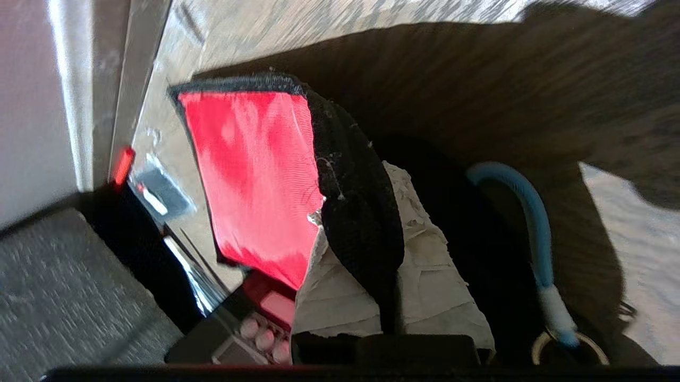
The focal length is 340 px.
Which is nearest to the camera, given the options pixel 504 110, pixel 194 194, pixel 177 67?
pixel 504 110

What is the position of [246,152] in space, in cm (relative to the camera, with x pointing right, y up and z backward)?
(-6.5, 2.8, -23.4)

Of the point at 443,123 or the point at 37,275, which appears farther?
the point at 37,275

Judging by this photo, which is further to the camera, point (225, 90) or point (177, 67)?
point (177, 67)

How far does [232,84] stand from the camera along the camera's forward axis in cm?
21.7

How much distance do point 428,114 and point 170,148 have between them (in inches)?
14.78

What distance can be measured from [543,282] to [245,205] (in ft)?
0.674

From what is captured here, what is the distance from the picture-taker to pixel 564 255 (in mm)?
186

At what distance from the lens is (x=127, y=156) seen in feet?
1.798

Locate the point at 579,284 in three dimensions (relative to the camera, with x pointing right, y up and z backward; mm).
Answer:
(134, -51, -189)

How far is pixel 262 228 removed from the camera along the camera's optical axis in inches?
10.43

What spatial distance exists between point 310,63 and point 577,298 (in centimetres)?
21.7

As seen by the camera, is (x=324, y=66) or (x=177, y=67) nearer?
(x=324, y=66)

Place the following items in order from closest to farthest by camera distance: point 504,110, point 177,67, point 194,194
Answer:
point 504,110 → point 177,67 → point 194,194

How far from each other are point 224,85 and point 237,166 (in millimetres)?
58

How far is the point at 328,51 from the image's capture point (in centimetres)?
21.2

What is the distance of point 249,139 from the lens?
0.738 ft

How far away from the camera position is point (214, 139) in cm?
26.1

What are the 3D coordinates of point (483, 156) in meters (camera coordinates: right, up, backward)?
(0.077, 0.020, -0.184)

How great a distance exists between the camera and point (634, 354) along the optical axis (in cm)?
19.3

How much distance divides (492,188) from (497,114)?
0.133ft

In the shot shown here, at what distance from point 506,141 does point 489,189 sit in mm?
28

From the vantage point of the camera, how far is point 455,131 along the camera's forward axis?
18.7cm
